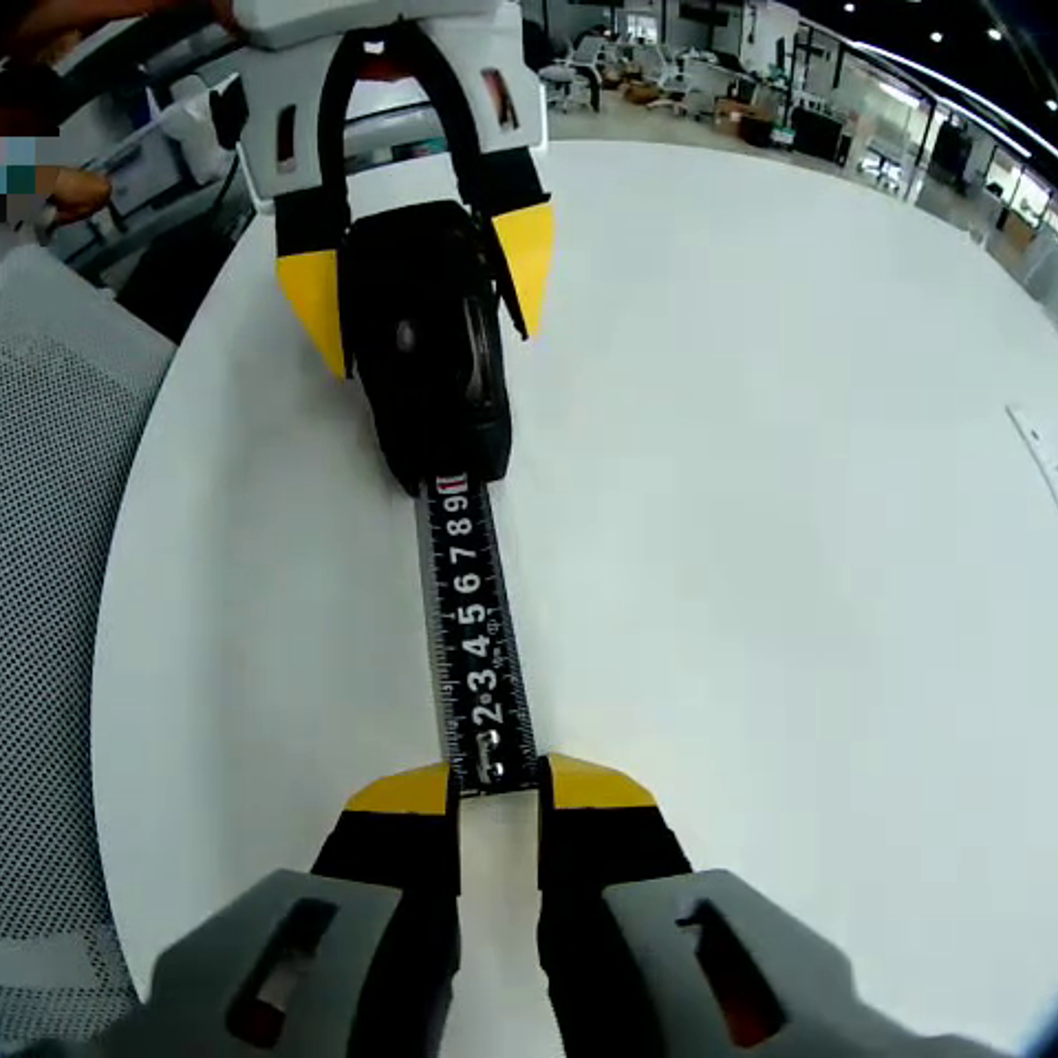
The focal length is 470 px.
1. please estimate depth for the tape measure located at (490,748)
around 4.4 inches
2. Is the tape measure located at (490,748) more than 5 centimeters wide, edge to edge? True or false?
false
